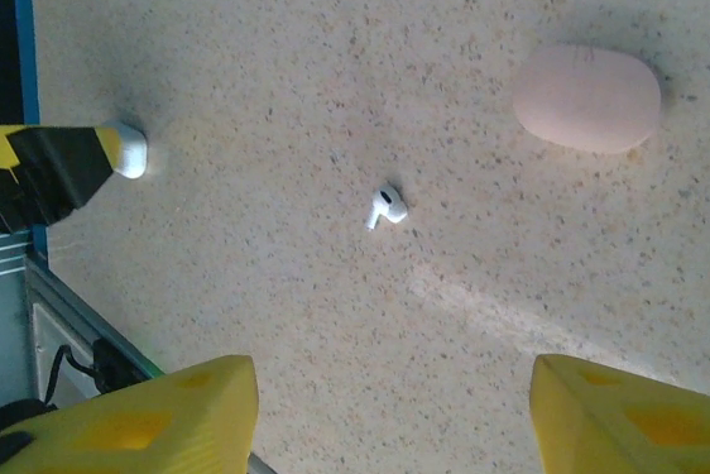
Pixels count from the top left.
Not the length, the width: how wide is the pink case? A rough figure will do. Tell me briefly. Just about 4 cm.
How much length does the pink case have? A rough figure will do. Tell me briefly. Around 6 cm long.
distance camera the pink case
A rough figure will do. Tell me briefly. About 20 cm from the camera.
